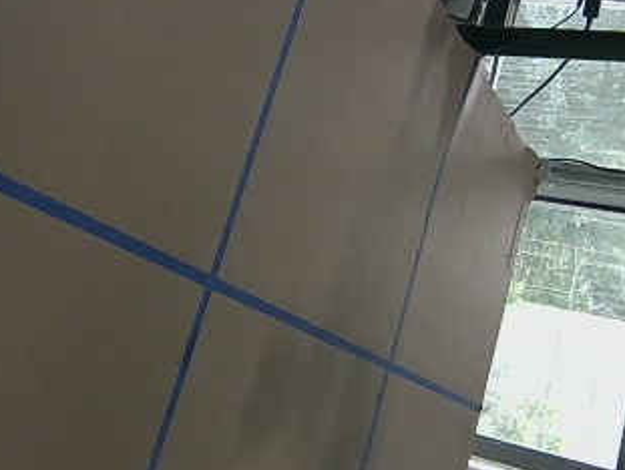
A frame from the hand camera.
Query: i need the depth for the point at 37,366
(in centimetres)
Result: 58.2 cm
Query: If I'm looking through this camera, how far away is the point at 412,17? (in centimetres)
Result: 97.1 cm
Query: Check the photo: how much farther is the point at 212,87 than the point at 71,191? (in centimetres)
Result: 10.6 cm
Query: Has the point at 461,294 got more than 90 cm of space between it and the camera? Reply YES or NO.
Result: YES
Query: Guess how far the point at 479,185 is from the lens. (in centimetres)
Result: 124.0 cm
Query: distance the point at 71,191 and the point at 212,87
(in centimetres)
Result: 15.4 cm
